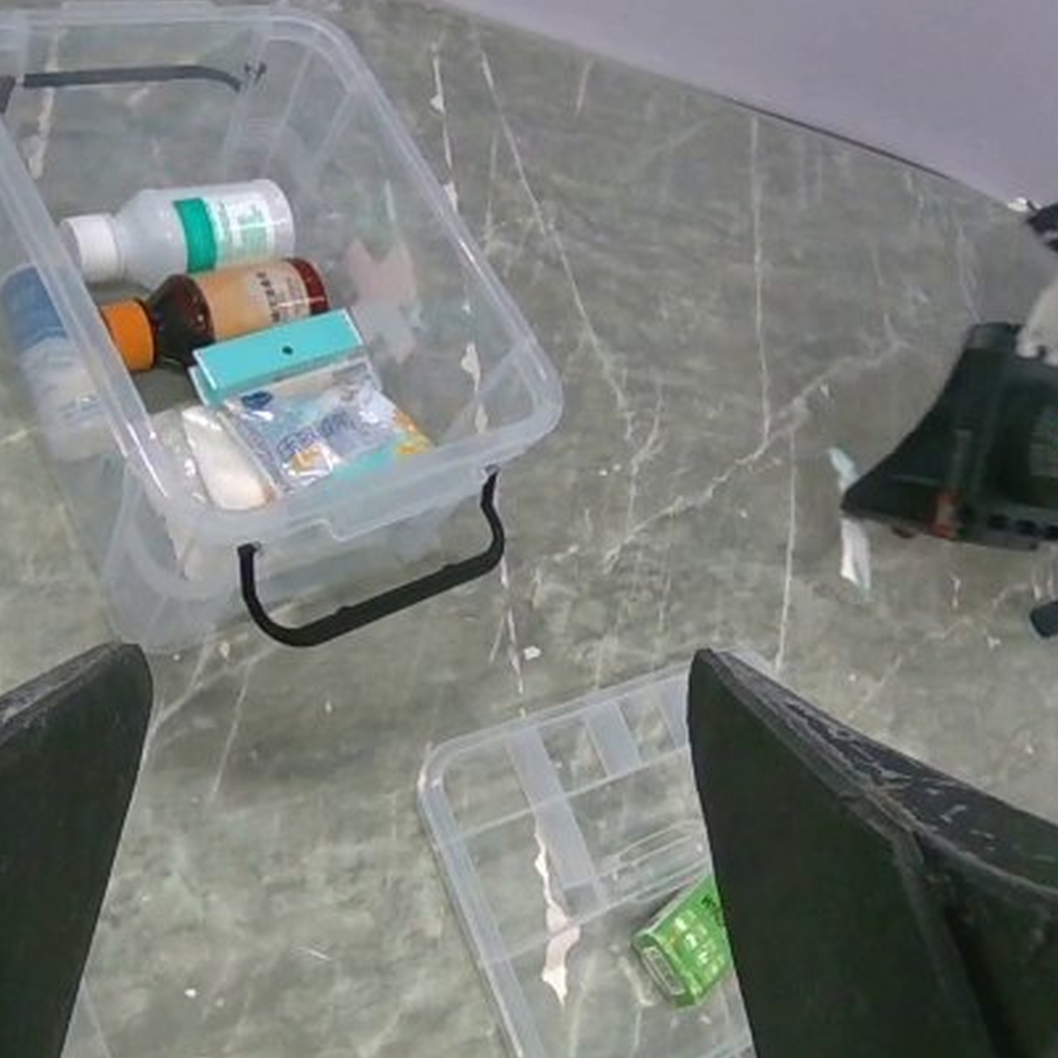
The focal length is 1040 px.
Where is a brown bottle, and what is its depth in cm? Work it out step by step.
Pixel: (199, 312)
Edge pixels: (203, 275), (228, 338)
Size in the image = √((228 - 203)² + (338 - 275)²) = 68 px
Physical size ≈ 3.0 cm
Depth = focal length × physical size / size in the image = 1040 × 3.0 / 68 = 45.9 cm
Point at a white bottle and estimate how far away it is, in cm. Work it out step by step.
Pixel: (199, 228)
Edge pixels: (169, 190), (188, 273)
Size in the image = √((188 - 169)² + (273 - 190)²) = 85 px
Physical size ≈ 3.8 cm
Depth = focal length × physical size / size in the image = 1040 × 3.8 / 85 = 46.5 cm
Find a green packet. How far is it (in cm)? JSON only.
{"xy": [679, 945], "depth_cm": 42.9}
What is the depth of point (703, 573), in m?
0.555
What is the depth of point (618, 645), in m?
0.511
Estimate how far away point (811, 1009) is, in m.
0.098
